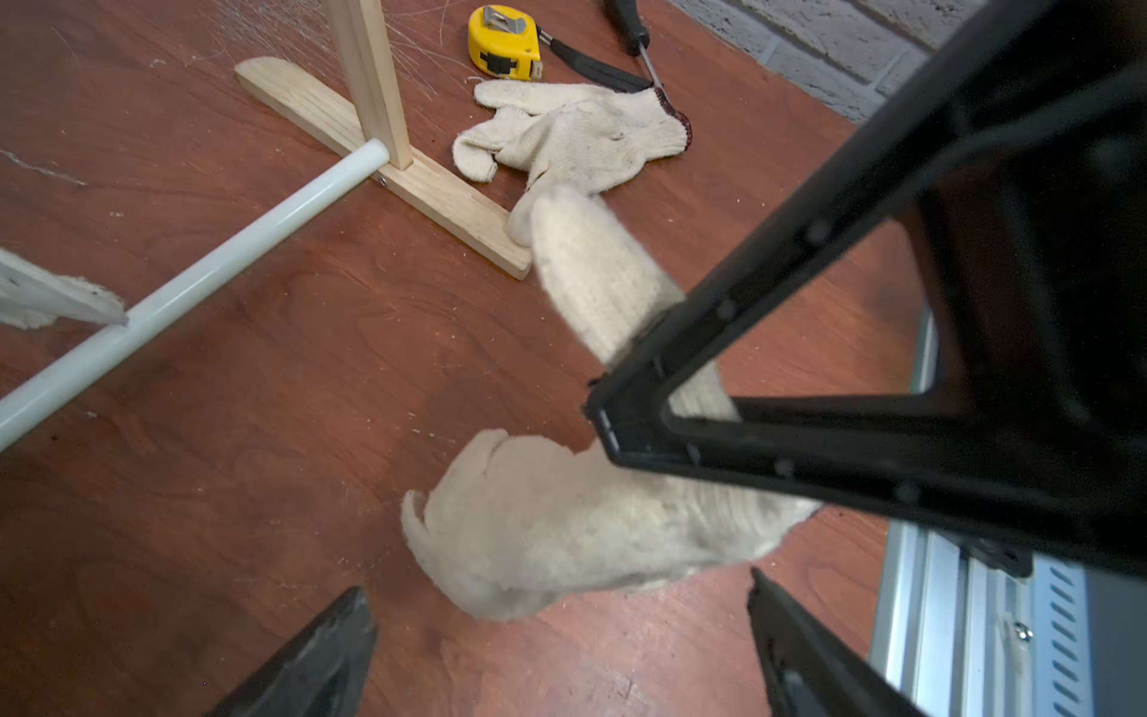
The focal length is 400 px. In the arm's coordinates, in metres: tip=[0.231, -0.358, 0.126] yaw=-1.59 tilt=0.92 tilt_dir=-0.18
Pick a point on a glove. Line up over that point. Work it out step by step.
Glove: at (579, 135)
Spot straight below the gripper: (549, 593)
Error right in the image ~ 0.029 m
Error up in the image ~ 0.274 m
Image right, in the arm's axes = (cos(yaw), sin(yaw)) = (cos(-1.59), sin(-1.59)) = (-0.019, -1.000)
Image up, in the arm's axes = (-sin(yaw), cos(yaw)) = (1.000, -0.019)
Move = error right * image right + error up * image up = 0.029 * (-0.019, -1.000) + 0.274 * (1.000, -0.019) = (0.273, -0.034) m
New position = tip + move = (0.231, -0.358) + (0.273, -0.034) = (0.504, -0.392) m
Length of the move = sqrt(0.273**2 + (-0.034)**2) = 0.275 m
Lined up before the move (within 0.02 m)? 0.275 >= 0.02, so no
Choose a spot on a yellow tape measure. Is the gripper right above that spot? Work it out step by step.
Yellow tape measure: at (503, 31)
Spot straight below the gripper: (549, 593)
Error right in the image ~ -0.032 m
Error up in the image ~ 0.361 m
Image right, in the arm's axes = (cos(yaw), sin(yaw)) = (cos(-1.59), sin(-1.59)) = (-0.019, -1.000)
Image up, in the arm's axes = (-sin(yaw), cos(yaw)) = (1.000, -0.019)
Move = error right * image right + error up * image up = -0.032 * (-0.019, -1.000) + 0.361 * (1.000, -0.019) = (0.362, 0.025) m
New position = tip + move = (0.231, -0.358) + (0.362, 0.025) = (0.593, -0.333) m
Length of the move = sqrt(0.362**2 + 0.025**2) = 0.363 m
Lined up (within 0.02 m)? 0.363 >= 0.02, so no
